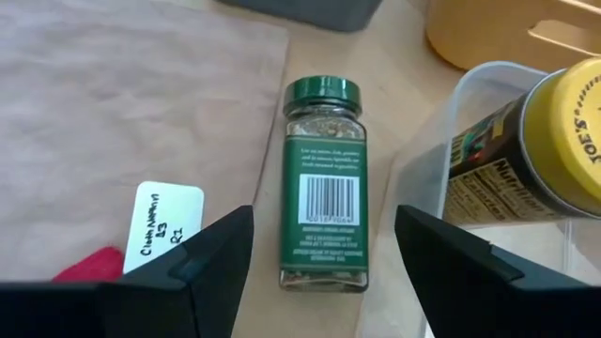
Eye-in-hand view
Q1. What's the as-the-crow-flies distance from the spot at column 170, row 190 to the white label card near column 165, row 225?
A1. ~2.0 centimeters

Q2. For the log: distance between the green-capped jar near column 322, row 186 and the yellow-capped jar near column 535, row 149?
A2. Straight line: 8.3 centimeters.

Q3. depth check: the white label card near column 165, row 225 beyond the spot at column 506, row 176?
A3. yes

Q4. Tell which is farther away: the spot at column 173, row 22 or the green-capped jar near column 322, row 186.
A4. The spot at column 173, row 22 is farther.

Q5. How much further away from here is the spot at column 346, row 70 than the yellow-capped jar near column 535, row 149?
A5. 12.2 centimeters farther.

